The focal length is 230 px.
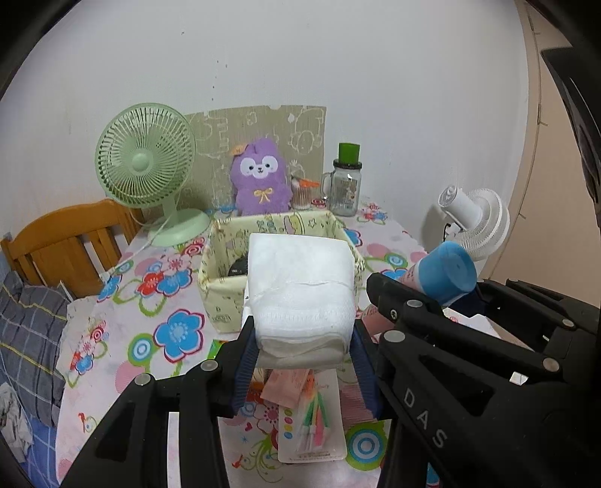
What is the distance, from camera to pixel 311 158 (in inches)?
24.35

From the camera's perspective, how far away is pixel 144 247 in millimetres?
468

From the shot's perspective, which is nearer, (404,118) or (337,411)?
(337,411)

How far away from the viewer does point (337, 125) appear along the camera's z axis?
22.53 inches

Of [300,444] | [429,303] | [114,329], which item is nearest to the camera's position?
[429,303]

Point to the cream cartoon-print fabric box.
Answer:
[222,300]

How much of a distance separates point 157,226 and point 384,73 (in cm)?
77.5

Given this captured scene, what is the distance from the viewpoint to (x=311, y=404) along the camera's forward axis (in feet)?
0.708

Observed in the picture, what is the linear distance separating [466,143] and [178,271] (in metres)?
1.058

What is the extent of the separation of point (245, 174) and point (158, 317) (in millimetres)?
375

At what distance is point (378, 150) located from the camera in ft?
2.101

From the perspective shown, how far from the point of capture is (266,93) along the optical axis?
18.96 inches

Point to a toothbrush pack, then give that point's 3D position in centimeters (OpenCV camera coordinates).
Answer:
(312, 420), at (1.0, 16.4, 19.8)

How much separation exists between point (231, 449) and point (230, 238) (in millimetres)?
310

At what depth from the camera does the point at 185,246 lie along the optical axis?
47.7 centimetres

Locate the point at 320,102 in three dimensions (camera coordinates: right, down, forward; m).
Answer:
(0.049, -0.441, 0.523)

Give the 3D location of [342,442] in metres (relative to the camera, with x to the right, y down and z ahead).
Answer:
(0.039, 0.180, 0.177)

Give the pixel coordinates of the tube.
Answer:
[447, 272]

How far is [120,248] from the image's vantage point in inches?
24.06

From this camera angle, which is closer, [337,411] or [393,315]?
[393,315]
